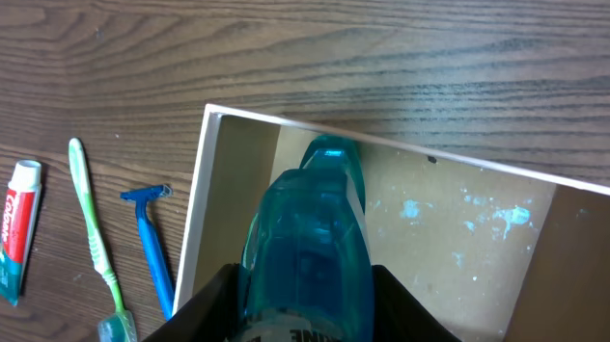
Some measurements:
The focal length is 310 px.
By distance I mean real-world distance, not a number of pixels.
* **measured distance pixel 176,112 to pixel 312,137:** 11.1 cm
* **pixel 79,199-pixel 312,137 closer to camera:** pixel 312,137
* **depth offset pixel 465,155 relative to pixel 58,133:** -6.9 cm
